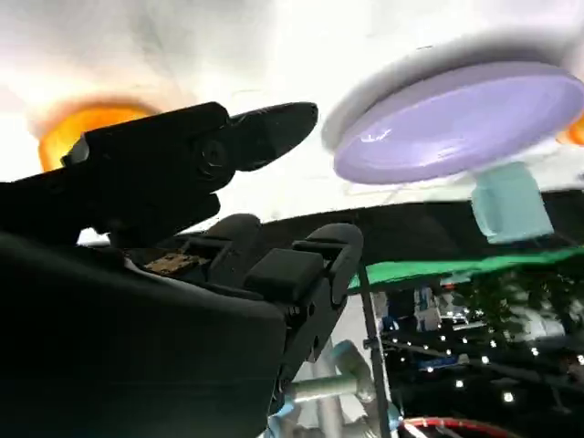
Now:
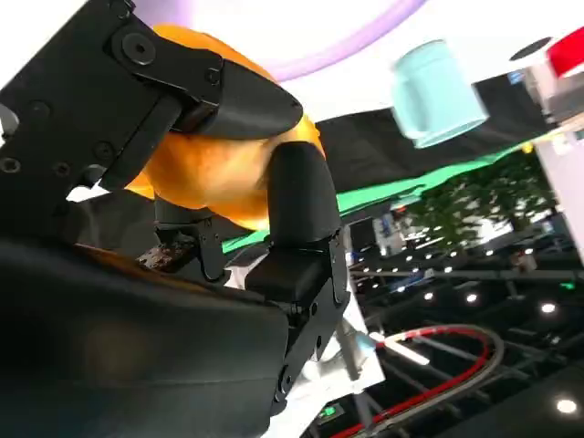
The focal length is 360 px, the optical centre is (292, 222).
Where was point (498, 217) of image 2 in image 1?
[550, 315]
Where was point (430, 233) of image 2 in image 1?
[470, 315]
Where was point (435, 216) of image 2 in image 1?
[480, 299]
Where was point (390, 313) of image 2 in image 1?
[413, 392]
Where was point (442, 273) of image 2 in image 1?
[478, 362]
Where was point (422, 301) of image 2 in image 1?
[452, 388]
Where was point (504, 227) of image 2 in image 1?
[555, 327]
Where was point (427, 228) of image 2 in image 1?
[468, 310]
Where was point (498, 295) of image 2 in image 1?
[539, 401]
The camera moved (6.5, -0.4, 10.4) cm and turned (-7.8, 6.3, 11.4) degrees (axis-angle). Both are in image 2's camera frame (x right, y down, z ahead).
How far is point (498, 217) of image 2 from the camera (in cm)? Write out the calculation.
In image 1: (550, 315)
Lens distortion: small
With the camera's turn undone = (550, 315) rotated by (7.8, -6.3, -11.4) degrees = (498, 216)
Disparity in y = 216 - 217 = -1 px, too small to triangulate
Depth by eye ~ 396.3 cm
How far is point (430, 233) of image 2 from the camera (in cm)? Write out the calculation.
In image 1: (470, 315)
Lens distortion: small
With the camera's turn undone = (470, 315) rotated by (7.8, -6.3, -11.4) degrees = (430, 231)
Disparity in y = 231 - 233 = -2 px, too small to triangulate
Depth by eye ~ 425.2 cm
